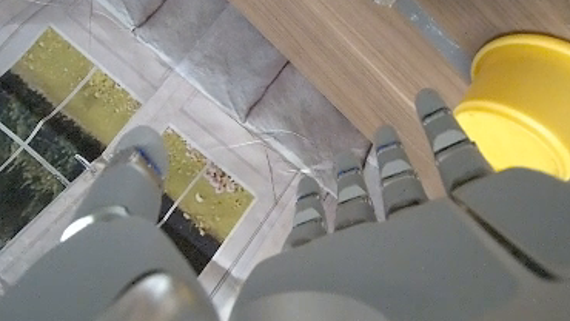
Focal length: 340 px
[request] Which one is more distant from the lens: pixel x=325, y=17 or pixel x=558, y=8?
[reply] pixel x=325, y=17
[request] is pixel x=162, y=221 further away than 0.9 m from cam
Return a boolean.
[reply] false
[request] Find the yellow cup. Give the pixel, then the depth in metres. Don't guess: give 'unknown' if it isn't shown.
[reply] x=543, y=105, 0.166 m
